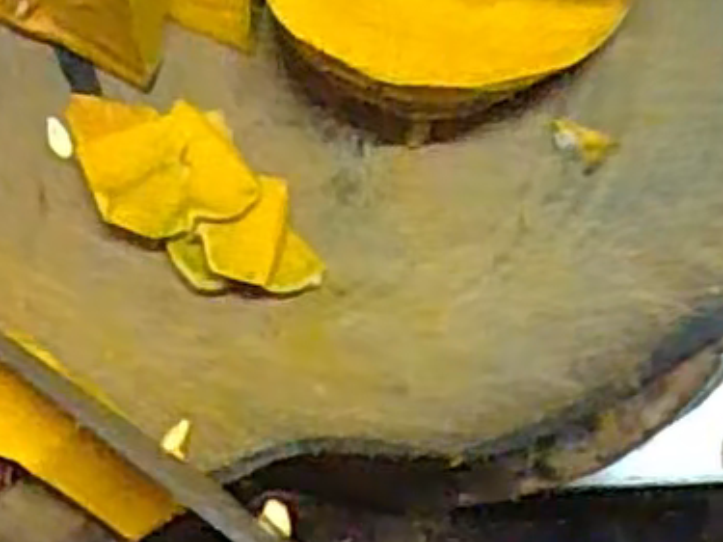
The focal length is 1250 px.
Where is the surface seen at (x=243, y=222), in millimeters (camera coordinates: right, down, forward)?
(-35, -14, 373)

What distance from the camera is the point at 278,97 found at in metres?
0.389

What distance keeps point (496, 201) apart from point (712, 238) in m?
0.064

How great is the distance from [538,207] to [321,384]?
0.084 meters

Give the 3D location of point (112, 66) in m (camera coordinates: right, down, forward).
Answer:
(-0.077, -0.063, 0.386)

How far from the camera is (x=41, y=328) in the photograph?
390 millimetres

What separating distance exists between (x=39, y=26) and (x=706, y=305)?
8.65 inches

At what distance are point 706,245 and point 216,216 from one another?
5.66 inches

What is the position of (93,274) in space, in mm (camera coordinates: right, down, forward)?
(-84, 1, 390)

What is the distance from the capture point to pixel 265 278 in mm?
373

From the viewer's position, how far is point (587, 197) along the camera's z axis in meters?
0.375

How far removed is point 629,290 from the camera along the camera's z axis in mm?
369

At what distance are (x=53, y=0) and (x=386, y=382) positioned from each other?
15.3 cm

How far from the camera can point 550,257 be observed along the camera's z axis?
37.4 cm

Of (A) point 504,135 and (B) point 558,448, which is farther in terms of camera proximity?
(B) point 558,448

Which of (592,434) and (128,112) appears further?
(592,434)

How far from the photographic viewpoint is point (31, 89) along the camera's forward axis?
0.397m

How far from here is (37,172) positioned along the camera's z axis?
15.60 inches

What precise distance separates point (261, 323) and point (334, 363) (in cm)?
2.6

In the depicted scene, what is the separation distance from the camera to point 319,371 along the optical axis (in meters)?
0.379
